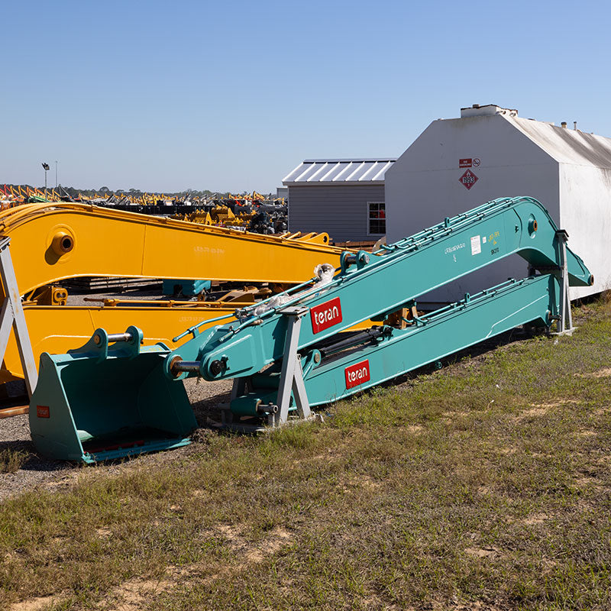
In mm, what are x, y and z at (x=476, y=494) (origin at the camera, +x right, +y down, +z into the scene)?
(1132, 1254, 4961)

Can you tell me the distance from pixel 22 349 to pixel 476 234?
514 cm

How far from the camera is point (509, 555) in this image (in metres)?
4.09

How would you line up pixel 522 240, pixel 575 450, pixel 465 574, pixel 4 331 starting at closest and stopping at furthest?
pixel 465 574 < pixel 575 450 < pixel 4 331 < pixel 522 240

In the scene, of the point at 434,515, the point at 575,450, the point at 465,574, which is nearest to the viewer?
the point at 465,574

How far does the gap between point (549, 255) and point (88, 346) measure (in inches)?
265

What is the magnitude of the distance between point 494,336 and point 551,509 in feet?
18.8

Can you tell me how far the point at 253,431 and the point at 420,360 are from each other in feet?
8.09

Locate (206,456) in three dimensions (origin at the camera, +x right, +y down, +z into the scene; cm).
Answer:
(-80, 123, 608)

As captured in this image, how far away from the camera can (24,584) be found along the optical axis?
12.9 ft

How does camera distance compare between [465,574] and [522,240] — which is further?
[522,240]

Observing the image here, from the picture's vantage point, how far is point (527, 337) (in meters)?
10.8

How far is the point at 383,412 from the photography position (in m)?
7.07

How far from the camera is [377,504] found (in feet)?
16.0

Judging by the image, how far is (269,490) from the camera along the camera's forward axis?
17.0 ft

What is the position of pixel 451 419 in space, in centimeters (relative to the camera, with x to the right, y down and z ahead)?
(134, 105, 685)

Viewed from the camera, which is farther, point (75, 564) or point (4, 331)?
point (4, 331)

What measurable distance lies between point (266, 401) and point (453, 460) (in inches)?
74.8

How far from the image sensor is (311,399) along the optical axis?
708cm

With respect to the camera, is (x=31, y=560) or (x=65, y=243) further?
(x=65, y=243)

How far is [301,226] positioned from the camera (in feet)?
84.8

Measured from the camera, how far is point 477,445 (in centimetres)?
598

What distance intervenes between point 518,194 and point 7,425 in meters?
8.58
